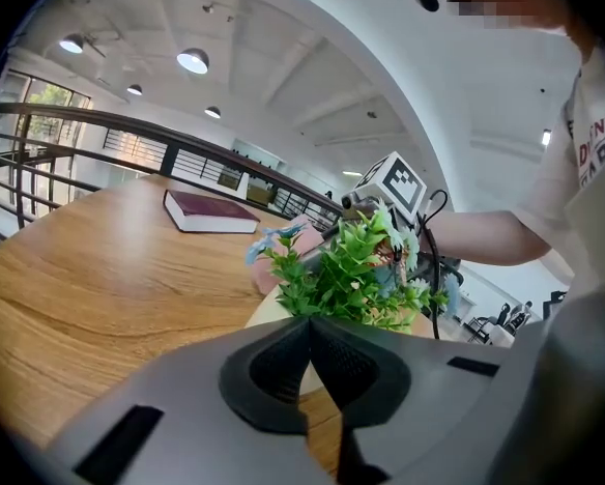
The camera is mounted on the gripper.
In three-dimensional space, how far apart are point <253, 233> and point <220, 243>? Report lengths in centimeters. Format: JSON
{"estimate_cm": 14.8}
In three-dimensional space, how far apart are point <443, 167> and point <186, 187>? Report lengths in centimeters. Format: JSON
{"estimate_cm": 268.2}
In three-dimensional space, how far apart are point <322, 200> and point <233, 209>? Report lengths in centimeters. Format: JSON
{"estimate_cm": 73.4}
